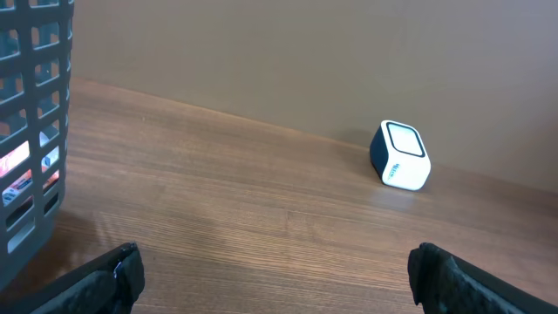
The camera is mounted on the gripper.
closer to camera (the basket wall at <31, 131> vs the scanner at <401, 156>) = The basket wall
point <236, 93> behind point <452, 223> (depth) = 11.2 cm
distance from camera to point <194, 180> = 39.4 cm
